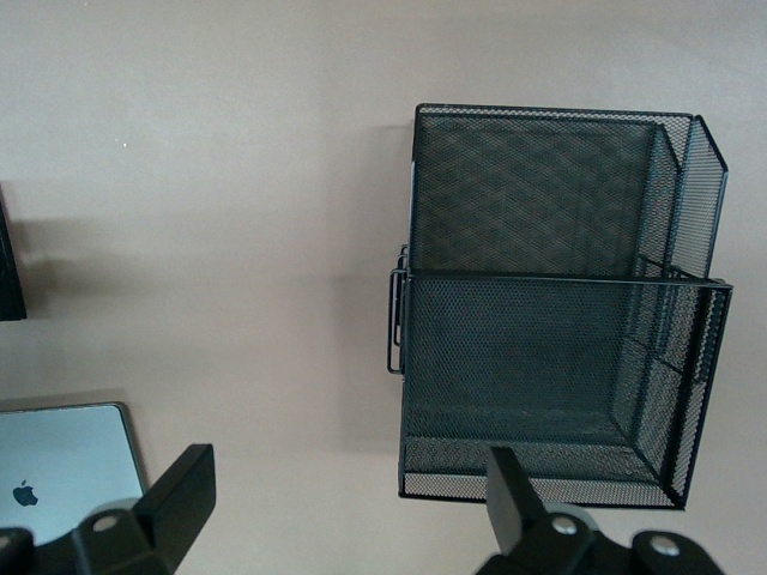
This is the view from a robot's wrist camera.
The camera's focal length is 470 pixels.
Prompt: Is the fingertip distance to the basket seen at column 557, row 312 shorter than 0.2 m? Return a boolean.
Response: False

